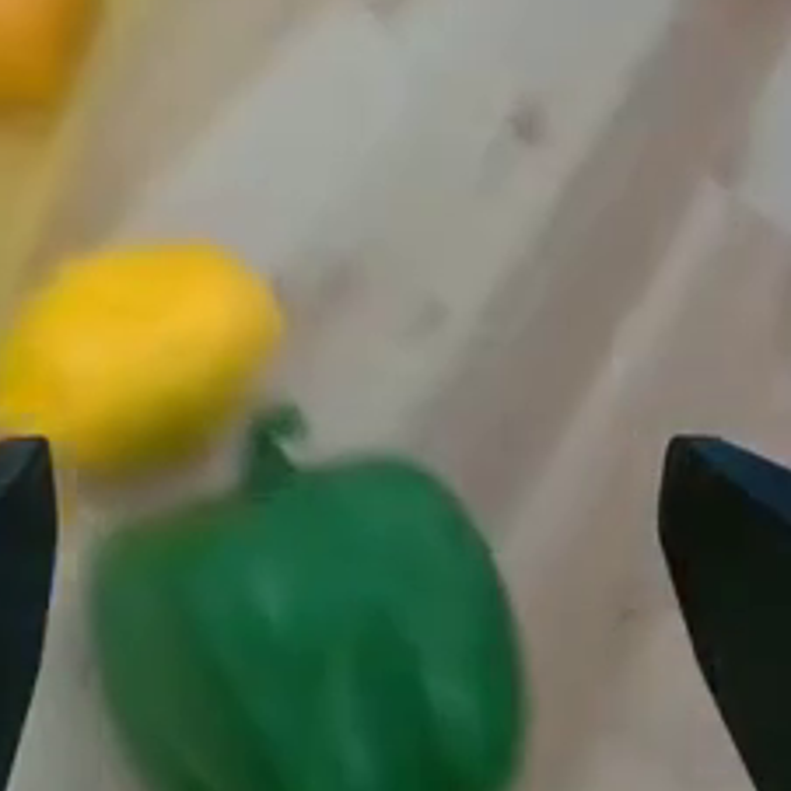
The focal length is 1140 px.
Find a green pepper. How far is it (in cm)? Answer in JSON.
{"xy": [302, 624], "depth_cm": 19.5}
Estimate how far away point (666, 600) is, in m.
0.294
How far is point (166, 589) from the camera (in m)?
0.203
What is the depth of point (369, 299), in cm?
31.0
